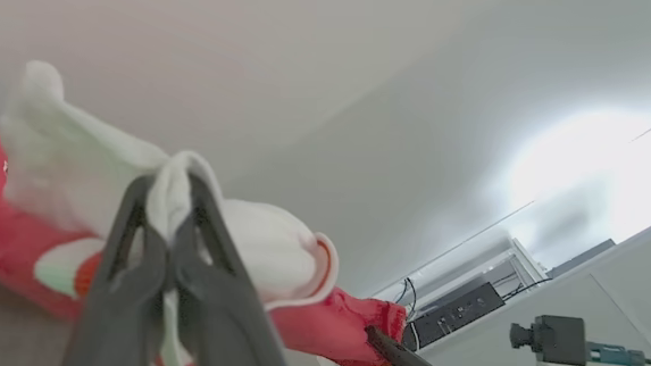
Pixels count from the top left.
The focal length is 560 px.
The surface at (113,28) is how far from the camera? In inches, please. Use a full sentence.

The surface at (113,28) appears at a camera distance of 17.6 inches.

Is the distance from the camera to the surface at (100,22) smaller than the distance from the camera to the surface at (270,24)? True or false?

True.

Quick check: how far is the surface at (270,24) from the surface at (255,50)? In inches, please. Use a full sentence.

The surface at (255,50) lies at a distance from the surface at (270,24) of about 1.3 inches.

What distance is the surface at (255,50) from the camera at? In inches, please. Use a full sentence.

The distance between the lens and the surface at (255,50) is 21.5 inches.

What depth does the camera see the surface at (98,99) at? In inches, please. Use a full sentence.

The surface at (98,99) appears at a camera distance of 19.7 inches.

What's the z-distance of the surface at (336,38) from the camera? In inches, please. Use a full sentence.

The surface at (336,38) has a depth from the camera of 23.0 inches.

